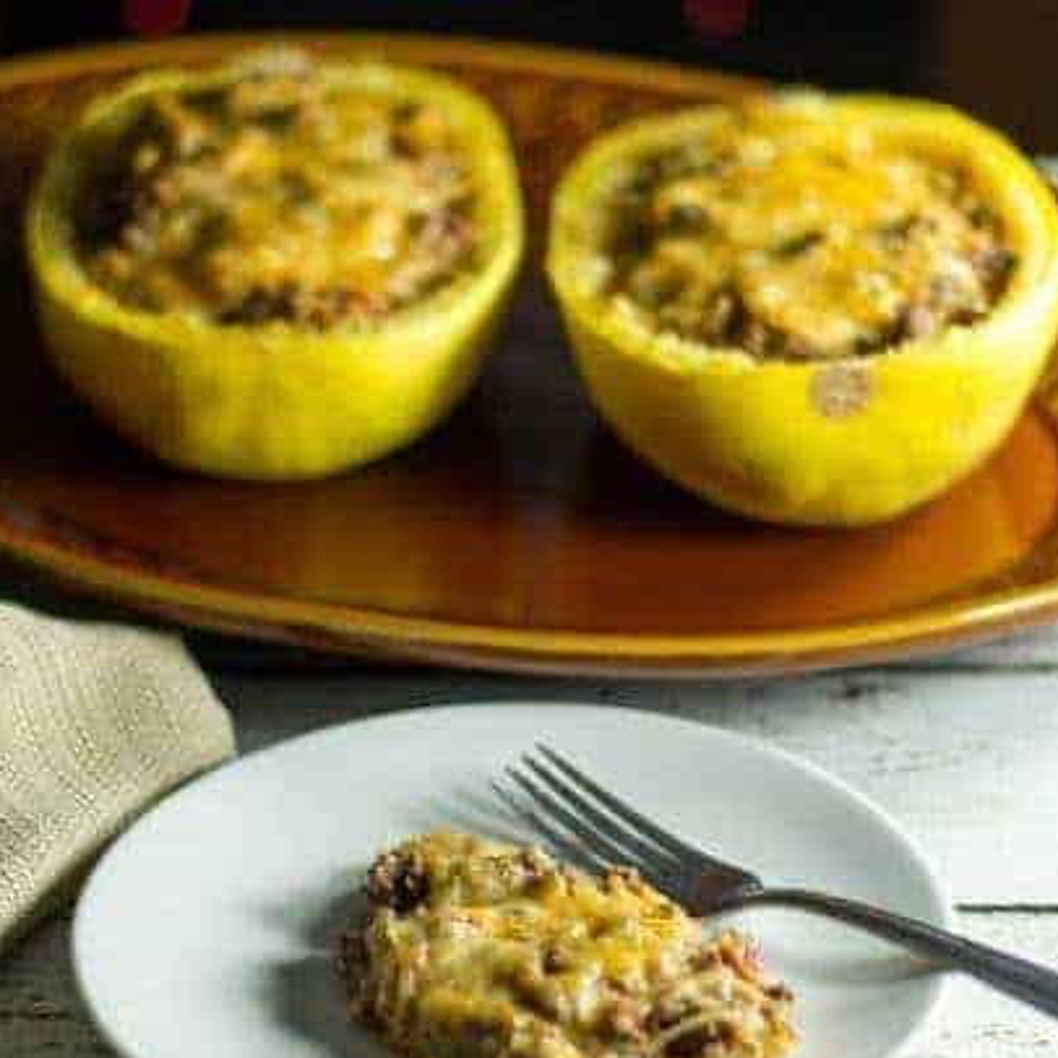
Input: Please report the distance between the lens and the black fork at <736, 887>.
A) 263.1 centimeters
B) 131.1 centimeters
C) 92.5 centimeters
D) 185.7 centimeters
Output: C
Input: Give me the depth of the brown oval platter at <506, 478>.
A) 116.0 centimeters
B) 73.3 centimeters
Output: A
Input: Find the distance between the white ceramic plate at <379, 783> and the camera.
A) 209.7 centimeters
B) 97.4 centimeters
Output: B
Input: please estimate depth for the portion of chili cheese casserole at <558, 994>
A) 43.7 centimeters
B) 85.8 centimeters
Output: B
